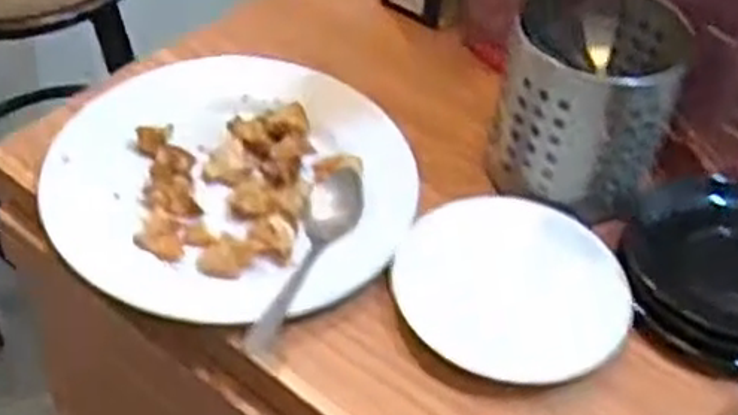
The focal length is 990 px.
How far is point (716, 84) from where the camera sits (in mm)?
679

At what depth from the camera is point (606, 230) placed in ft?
2.21

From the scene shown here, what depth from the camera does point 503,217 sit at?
0.64 metres

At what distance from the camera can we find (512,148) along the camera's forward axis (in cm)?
67.5

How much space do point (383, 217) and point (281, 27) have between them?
268 mm

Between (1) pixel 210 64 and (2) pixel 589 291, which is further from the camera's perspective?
(1) pixel 210 64

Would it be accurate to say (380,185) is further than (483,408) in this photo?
Yes

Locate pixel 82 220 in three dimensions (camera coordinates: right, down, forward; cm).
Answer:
(-18.8, 0.8, 65.0)

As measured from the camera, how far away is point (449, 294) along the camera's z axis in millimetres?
612

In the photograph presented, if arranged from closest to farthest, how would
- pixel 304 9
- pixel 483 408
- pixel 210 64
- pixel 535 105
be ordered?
pixel 483 408 → pixel 535 105 → pixel 210 64 → pixel 304 9

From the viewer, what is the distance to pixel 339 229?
0.66m

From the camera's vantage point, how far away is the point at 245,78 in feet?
2.42

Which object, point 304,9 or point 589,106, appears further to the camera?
point 304,9

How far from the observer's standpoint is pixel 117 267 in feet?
2.06

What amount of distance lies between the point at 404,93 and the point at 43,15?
0.71 metres

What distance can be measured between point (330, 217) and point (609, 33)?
0.24 meters

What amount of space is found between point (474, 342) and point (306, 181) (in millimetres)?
174

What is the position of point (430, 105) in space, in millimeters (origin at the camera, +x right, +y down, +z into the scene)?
(54, -90, 871)

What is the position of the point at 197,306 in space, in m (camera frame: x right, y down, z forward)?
(-0.106, 0.061, 0.616)

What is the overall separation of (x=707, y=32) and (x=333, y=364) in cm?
33.6

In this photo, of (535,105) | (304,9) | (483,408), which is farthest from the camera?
(304,9)

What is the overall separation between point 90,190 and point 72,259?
0.07 m

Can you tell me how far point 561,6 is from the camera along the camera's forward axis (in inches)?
27.54
